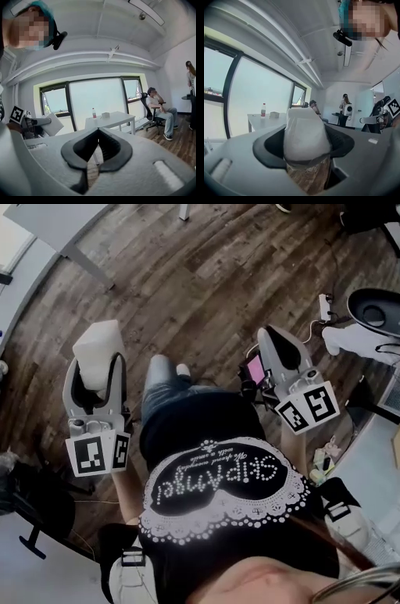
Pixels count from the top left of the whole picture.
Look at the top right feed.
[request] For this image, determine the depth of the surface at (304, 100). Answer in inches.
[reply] 103.9
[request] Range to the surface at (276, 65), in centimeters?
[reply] 109.2
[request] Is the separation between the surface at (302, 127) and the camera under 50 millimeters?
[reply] No
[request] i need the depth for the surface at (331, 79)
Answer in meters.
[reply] 2.998
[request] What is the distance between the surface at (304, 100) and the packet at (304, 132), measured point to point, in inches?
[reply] 100.7
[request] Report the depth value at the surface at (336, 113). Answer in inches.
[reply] 100.3
